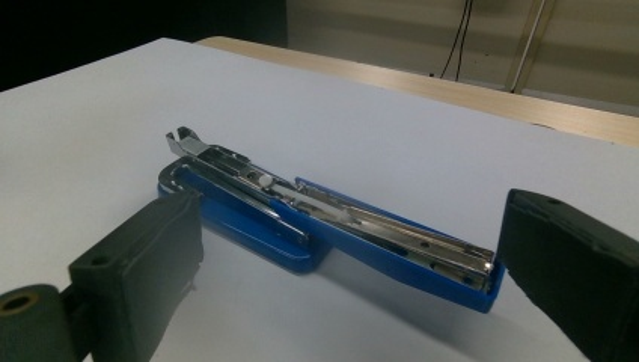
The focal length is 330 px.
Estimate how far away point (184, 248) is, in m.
0.08
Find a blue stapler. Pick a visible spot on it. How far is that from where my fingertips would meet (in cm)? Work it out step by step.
Where the fingertips would meet: at (344, 199), depth ≈ 11.2 cm
Blue stapler: at (290, 219), depth ≈ 17.7 cm
Ahead = object depth − fingertip depth = 17.7 − 11.2 = 6.5 cm
Right of the fingertips ≈ -2.4 cm
Down from the fingertips ≈ 1.4 cm
Straight-line distance = √(ahead² + right² + down²) = √(6.5² + (-2.4)² + 1.4²) = 7.1 cm
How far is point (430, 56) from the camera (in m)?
1.32
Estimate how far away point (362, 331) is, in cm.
15.2
